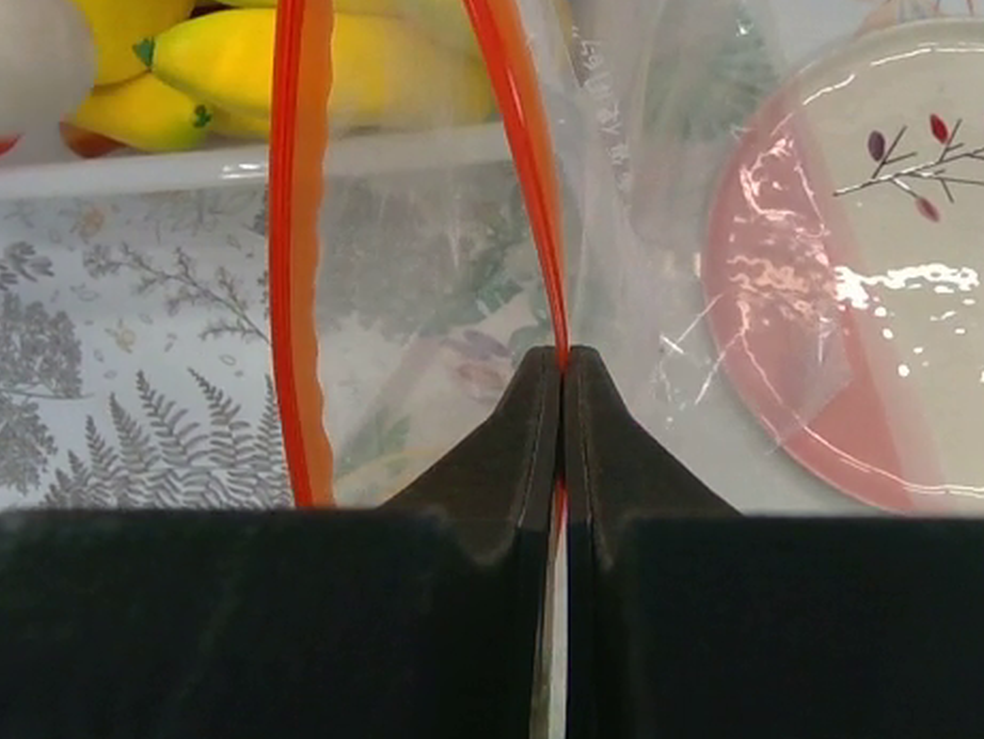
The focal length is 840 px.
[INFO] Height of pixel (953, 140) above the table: 1.5 cm
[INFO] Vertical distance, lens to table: 38.6 cm
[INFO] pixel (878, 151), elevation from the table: 1.5 cm
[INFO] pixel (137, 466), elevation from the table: 0.0 cm
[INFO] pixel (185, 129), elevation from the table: 9.3 cm
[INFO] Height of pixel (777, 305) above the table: 1.7 cm
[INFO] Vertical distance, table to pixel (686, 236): 1.6 cm
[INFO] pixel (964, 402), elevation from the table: 1.8 cm
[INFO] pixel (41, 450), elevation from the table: 0.0 cm
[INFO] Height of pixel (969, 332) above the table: 1.7 cm
